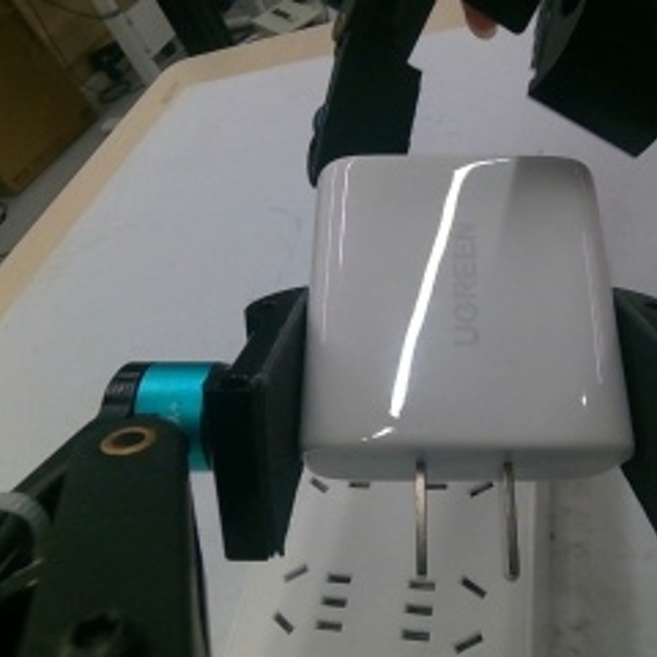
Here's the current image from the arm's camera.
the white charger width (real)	48 mm
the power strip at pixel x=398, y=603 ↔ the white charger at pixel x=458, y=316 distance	103 mm
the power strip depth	160 mm
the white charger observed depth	92 mm
